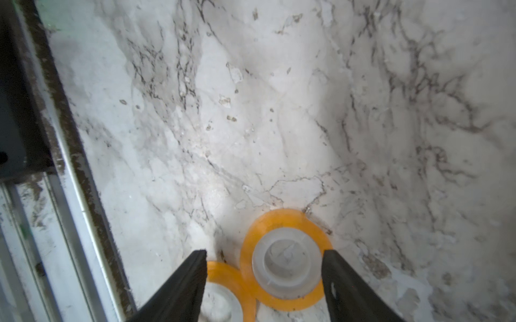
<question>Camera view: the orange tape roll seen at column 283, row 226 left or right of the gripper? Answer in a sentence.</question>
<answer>To line up with the orange tape roll seen at column 283, row 226, the gripper must shift right.</answer>
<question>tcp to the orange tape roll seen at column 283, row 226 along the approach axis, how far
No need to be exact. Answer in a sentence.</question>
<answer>Ignoring sideways offset, the orange tape roll seen at column 283, row 226 is ahead of the fingertips along the approach axis by 1 cm.</answer>
